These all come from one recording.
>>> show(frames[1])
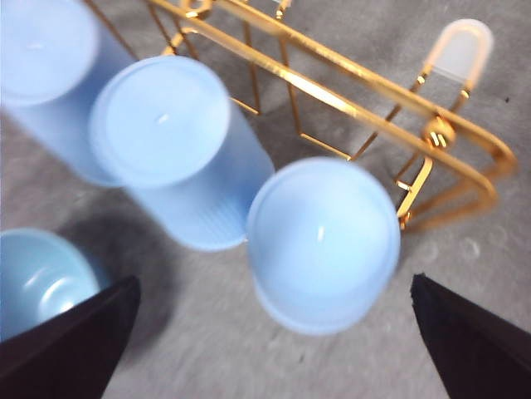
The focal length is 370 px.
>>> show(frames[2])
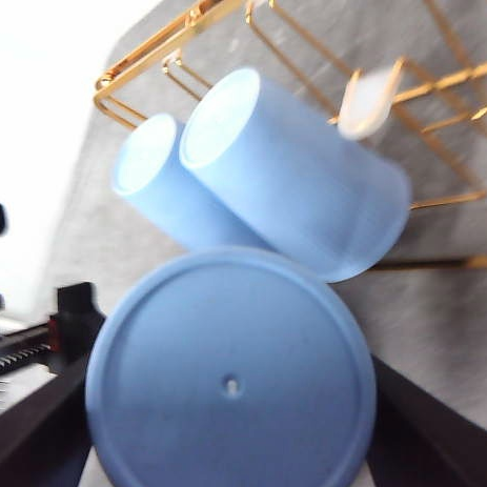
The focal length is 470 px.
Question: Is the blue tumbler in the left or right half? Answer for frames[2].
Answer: right

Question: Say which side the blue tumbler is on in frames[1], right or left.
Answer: left

